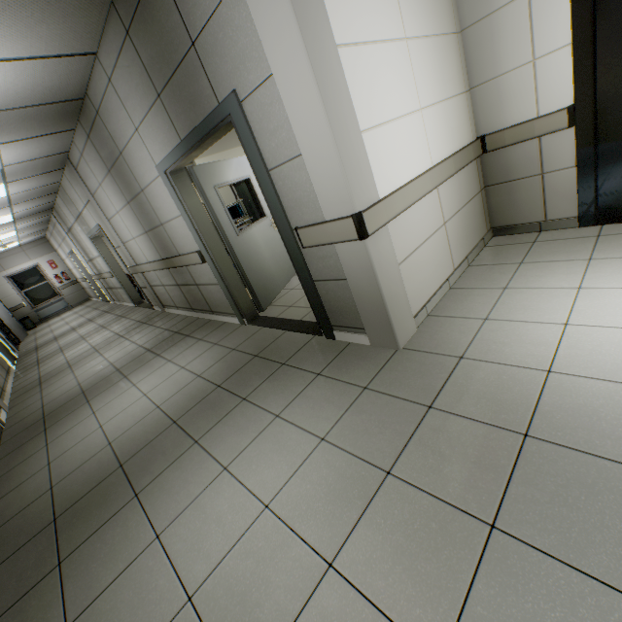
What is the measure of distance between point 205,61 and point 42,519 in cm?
364

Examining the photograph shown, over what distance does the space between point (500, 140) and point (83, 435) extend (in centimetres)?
535

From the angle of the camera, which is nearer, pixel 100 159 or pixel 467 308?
pixel 467 308

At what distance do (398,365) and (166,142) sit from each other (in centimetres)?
316

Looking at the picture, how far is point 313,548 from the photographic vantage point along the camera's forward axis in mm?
1461

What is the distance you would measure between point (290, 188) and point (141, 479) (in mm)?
2482

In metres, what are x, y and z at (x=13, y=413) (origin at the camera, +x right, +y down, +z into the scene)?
(-4.58, 1.58, 4.78)

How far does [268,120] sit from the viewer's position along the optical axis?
85.9 inches

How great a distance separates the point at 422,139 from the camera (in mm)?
2646

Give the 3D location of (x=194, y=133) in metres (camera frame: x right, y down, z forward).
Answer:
(-1.04, -1.58, 2.77)

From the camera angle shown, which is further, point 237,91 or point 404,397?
point 237,91

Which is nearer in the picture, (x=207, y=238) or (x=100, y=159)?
(x=207, y=238)

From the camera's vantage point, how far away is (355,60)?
204 cm

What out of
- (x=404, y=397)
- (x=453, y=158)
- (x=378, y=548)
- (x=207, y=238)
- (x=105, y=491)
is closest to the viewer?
(x=378, y=548)

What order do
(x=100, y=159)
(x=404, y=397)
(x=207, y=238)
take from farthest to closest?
(x=100, y=159)
(x=207, y=238)
(x=404, y=397)

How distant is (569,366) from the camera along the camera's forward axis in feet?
5.91

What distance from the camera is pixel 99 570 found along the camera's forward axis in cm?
179

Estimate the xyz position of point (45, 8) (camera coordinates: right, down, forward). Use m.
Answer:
(-2.02, -2.31, 2.37)

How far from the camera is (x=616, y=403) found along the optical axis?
1.52 metres

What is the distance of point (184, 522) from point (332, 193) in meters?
2.27

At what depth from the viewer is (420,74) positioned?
2.57 meters

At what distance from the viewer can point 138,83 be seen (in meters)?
2.97

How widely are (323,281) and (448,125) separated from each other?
192 cm
